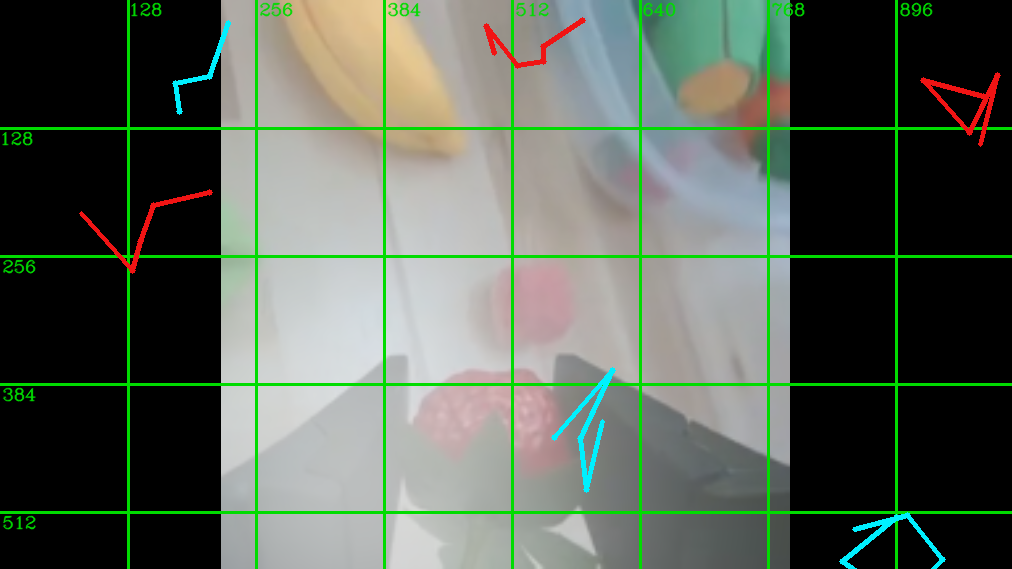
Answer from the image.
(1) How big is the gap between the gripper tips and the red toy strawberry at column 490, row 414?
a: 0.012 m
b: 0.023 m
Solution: b: 0.023 m
